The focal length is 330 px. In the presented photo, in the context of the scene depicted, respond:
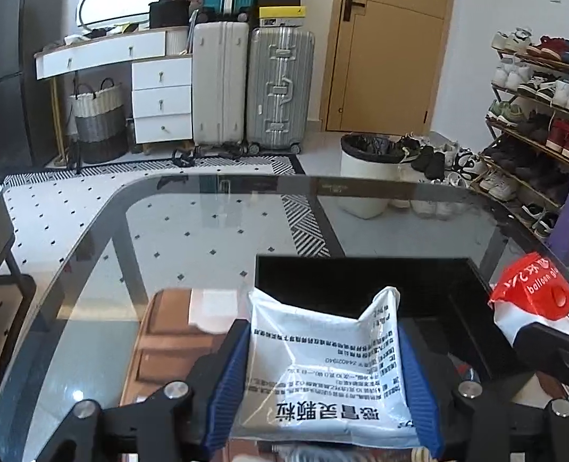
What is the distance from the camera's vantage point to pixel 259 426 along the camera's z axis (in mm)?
90

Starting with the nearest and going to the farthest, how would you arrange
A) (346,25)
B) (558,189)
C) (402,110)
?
(558,189)
(346,25)
(402,110)

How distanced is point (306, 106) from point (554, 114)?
1322mm

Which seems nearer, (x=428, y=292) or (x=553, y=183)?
(x=428, y=292)

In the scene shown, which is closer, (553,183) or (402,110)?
(553,183)

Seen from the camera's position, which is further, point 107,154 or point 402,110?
point 402,110

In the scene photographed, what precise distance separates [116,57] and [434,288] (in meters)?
1.857

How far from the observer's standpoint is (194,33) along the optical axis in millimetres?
1436

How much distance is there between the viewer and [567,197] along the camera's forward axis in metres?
1.003

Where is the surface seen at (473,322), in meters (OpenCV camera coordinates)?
(0.148, 0.073, 0.221)

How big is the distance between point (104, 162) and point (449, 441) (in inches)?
81.04

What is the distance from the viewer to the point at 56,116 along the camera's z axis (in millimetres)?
1622

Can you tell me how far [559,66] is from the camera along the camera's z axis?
93.7 centimetres

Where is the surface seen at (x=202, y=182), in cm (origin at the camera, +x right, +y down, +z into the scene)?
(-13.3, -7.9, 51.3)

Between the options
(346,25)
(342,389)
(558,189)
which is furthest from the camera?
(346,25)

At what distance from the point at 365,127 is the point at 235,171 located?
1.252 m

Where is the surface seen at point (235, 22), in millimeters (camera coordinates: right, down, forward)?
(-297, -1118, 1488)

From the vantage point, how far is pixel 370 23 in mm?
1916

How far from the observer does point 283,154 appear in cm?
187.4

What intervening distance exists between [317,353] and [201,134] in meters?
1.818

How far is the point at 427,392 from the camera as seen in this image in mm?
72

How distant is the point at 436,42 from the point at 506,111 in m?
1.070

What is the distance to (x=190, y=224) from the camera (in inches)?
16.11
